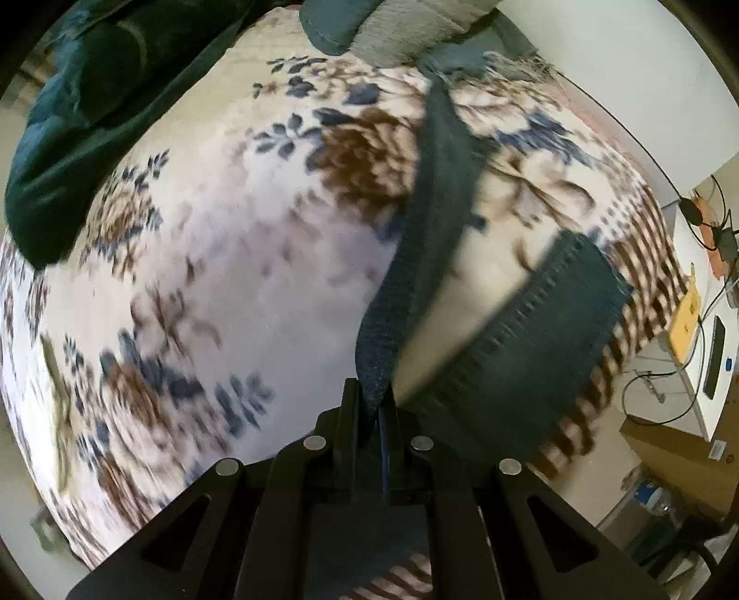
Ranking the surface at <147, 249> and the surface at <448, 286> by distance from the camera, which comes out farther?
the surface at <147, 249>

Ranking the surface at <513, 428> and the surface at <490, 187> by distance from the camera, which comes out farther?
the surface at <490, 187>

Ranking the surface at <592, 378> and the surface at <322, 155> by distance from the camera, which comes out farther?
the surface at <322, 155>

depth of the surface at <359, 297>
(in millimeters)
about 262 mm

